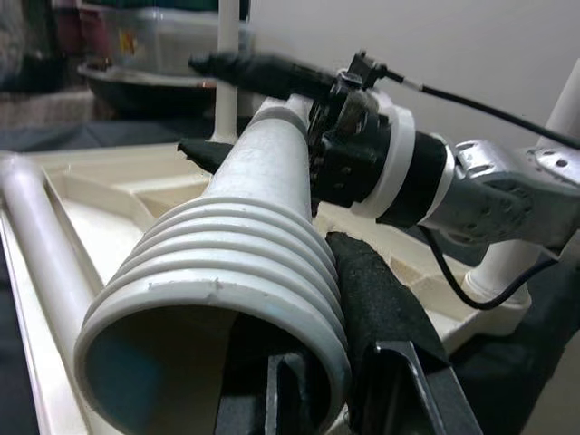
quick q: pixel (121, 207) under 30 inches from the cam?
Yes
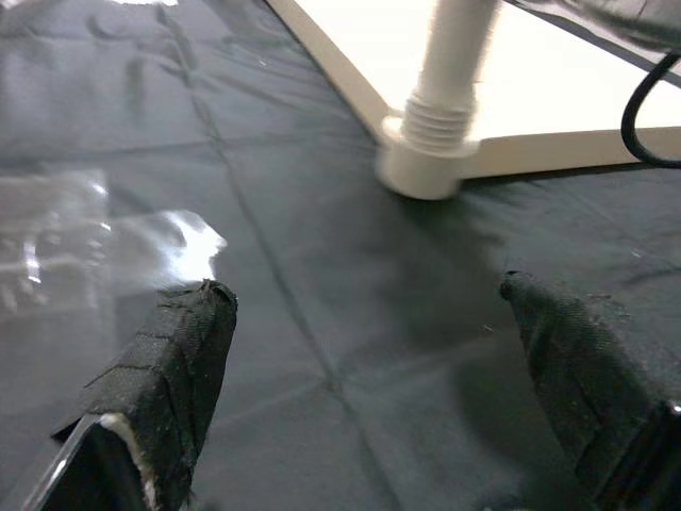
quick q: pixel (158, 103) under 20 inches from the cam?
Yes
